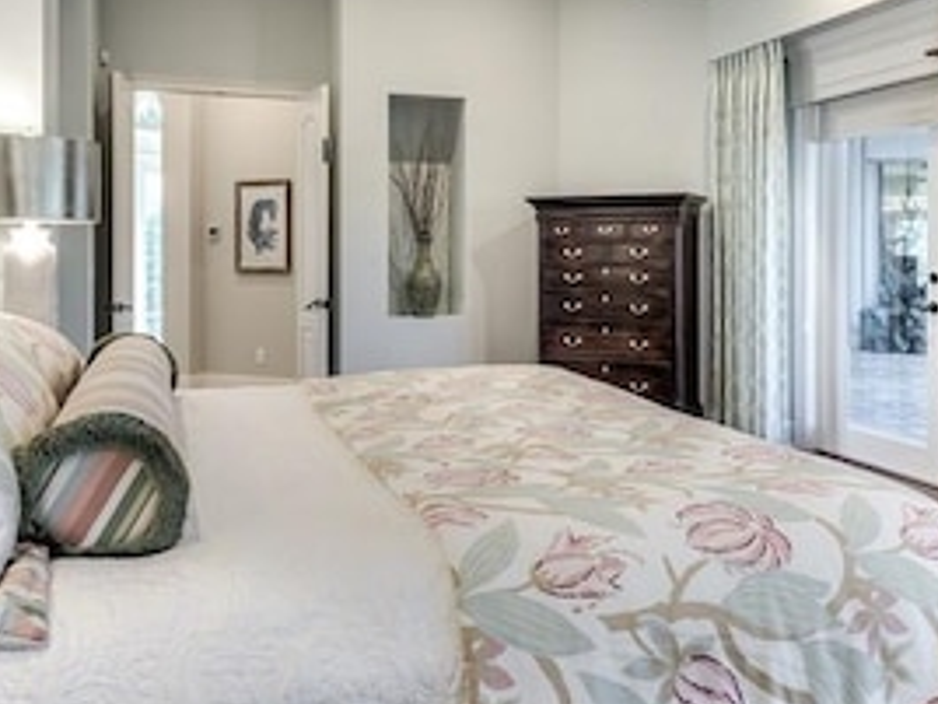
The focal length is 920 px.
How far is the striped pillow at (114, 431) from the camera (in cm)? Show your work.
Opposite edges: (114, 334), (114, 557)
Actual span ~ 29.1 cm
Apparent span = 557 - 334 = 223 px
Depth = focal length * actual span / apparent span = 920 * 29.1 / 223 = 120.1 cm
